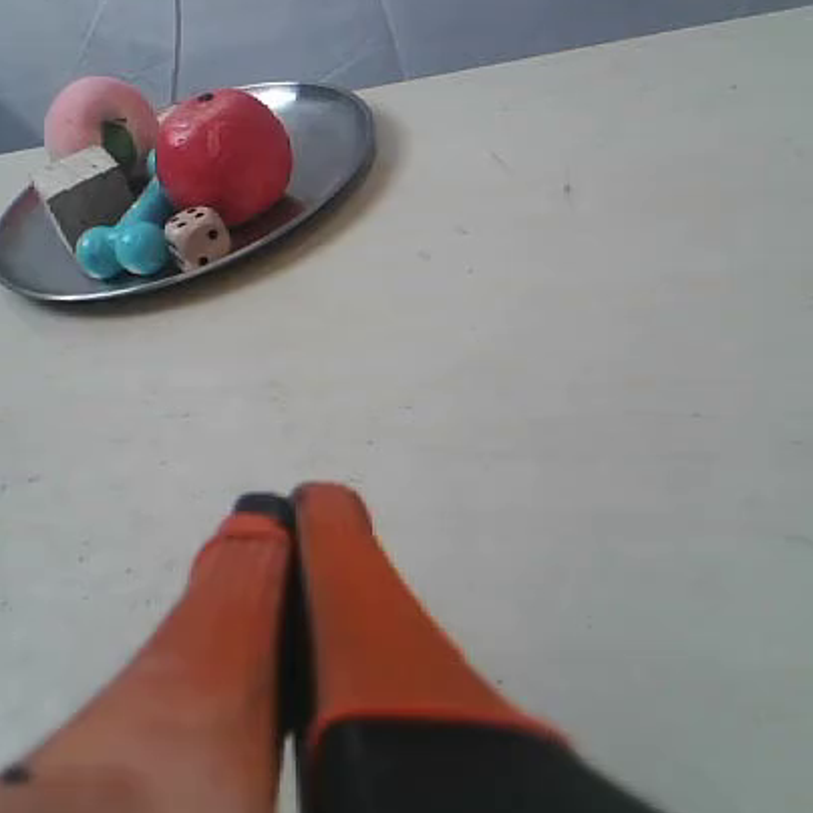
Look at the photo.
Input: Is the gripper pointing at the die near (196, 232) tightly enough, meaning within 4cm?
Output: no
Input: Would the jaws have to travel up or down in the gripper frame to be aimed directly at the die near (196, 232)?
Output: down
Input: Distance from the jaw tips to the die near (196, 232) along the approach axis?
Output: 41.7cm
